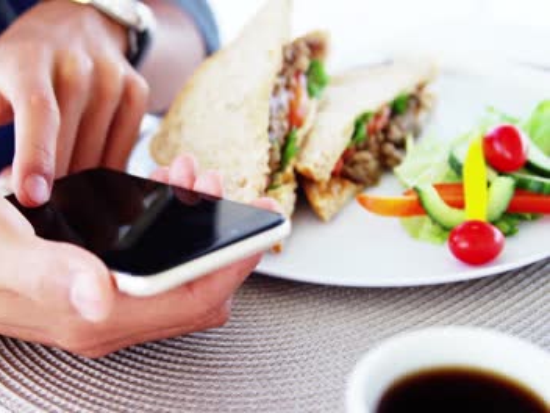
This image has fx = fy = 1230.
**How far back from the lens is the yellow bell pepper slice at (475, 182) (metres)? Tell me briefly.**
The camera sees the yellow bell pepper slice at (475, 182) at a depth of 0.644 m.

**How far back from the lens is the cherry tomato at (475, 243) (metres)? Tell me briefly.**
The camera sees the cherry tomato at (475, 243) at a depth of 0.589 m.

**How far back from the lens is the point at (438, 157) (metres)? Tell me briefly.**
The camera sees the point at (438, 157) at a depth of 0.705 m.

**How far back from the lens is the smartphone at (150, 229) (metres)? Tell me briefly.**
The camera sees the smartphone at (150, 229) at a depth of 0.494 m.

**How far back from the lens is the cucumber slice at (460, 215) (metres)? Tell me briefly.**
The camera sees the cucumber slice at (460, 215) at a depth of 0.639 m.

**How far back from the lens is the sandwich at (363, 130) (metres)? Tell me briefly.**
The camera sees the sandwich at (363, 130) at a depth of 0.751 m.

